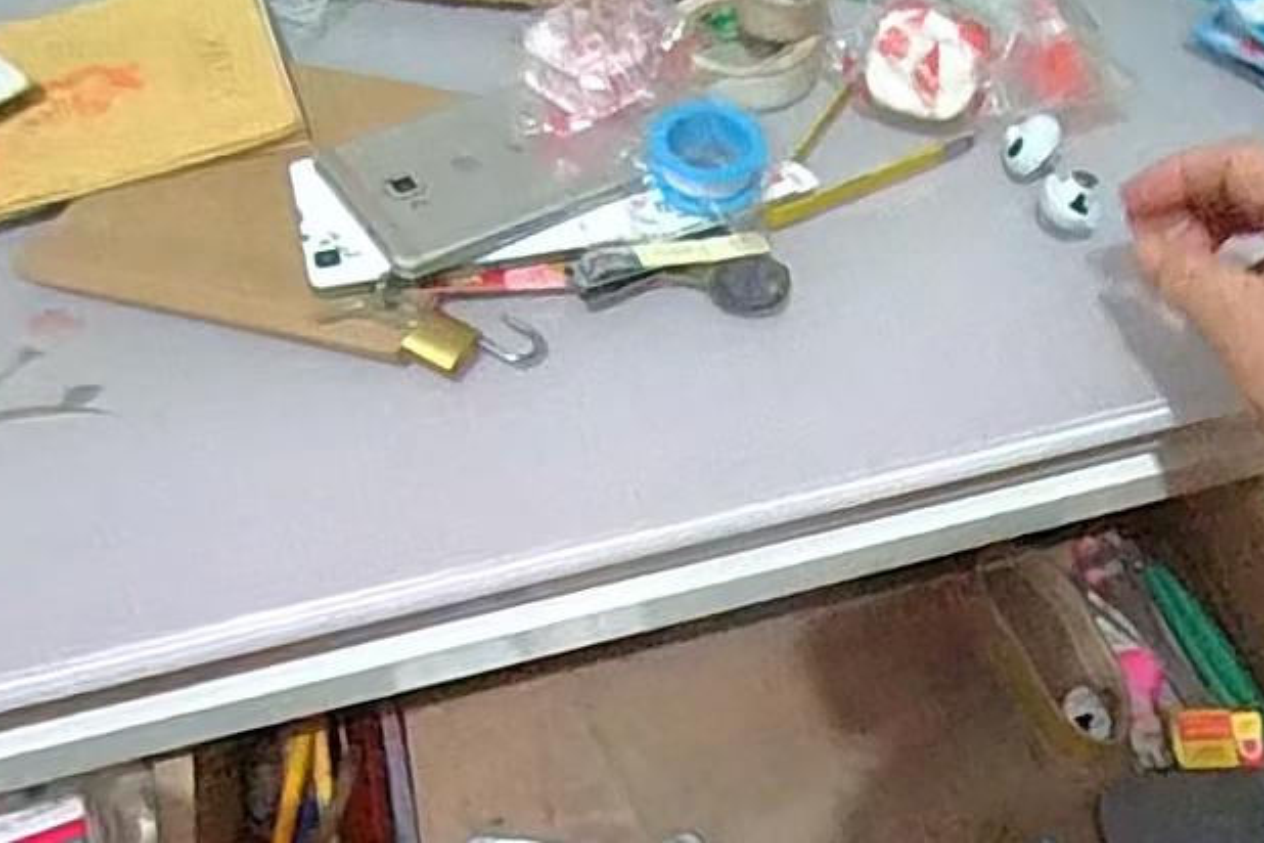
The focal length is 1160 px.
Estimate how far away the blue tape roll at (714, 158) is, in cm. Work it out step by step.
Edge pixels: (643, 160), (770, 160)
Real span ≈ 4.7 cm
Span in pixels = 770 - 643 = 127 px
Distance = focal length × real span / span in pixels = 1160 × 4.7 / 127 = 42.9 cm
